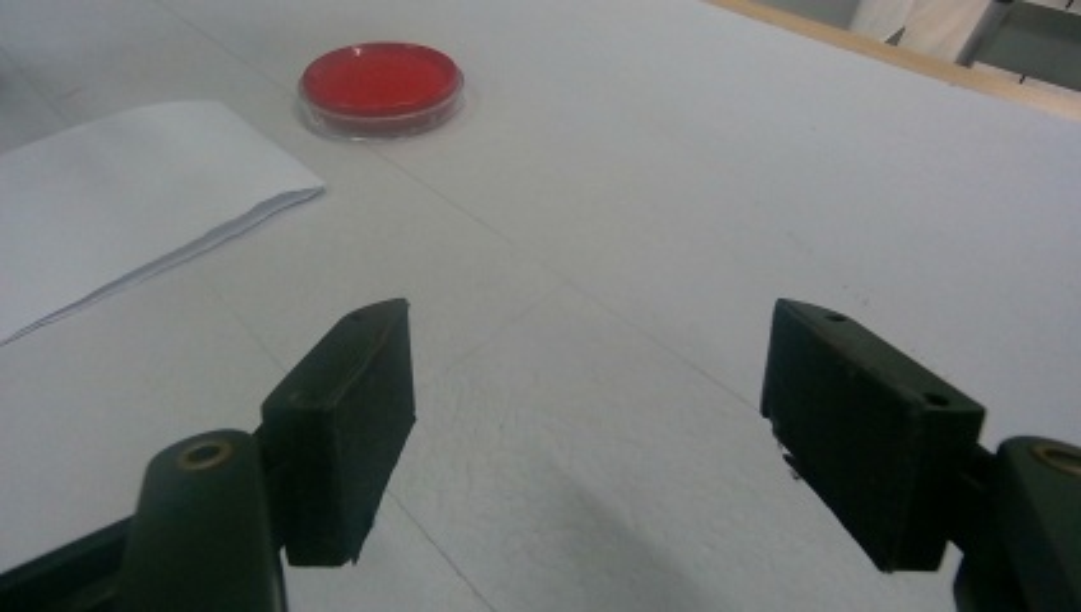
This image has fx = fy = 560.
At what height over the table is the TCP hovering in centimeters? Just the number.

5.3

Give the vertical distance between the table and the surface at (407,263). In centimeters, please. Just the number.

0.0

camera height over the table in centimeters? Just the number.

13.9

